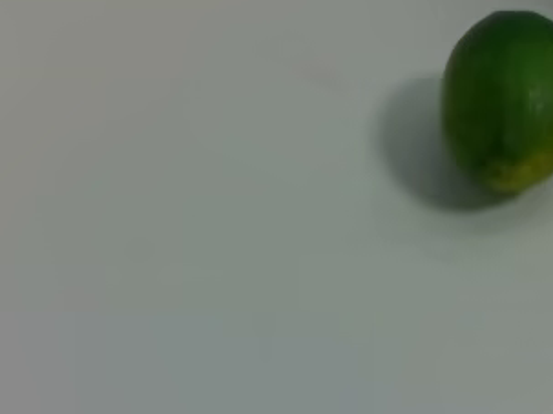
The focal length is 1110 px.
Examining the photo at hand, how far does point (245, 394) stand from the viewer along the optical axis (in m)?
0.416

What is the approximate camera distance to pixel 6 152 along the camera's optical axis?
51.9 cm

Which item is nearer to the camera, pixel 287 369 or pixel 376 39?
pixel 287 369

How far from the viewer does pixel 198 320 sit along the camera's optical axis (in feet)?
1.454

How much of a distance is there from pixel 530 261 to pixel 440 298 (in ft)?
0.139

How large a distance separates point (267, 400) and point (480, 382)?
8.1cm

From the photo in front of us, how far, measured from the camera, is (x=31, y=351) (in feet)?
1.436

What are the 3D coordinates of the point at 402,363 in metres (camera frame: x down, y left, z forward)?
(0.060, -0.048, 0.422)

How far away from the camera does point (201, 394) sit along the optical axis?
0.418 metres

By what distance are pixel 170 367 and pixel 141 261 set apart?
0.057 meters

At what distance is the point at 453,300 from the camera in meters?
0.442

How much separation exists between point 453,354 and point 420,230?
67mm

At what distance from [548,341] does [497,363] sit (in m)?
0.023

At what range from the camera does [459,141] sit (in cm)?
45.5

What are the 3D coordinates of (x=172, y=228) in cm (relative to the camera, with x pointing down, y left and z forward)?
(0.9, 4.5, 47.9)

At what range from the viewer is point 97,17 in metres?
0.587

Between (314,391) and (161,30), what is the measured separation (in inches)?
9.37

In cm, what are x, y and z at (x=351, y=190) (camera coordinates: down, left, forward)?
(-0.7, -3.3, 48.9)

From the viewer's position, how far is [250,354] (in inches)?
16.90
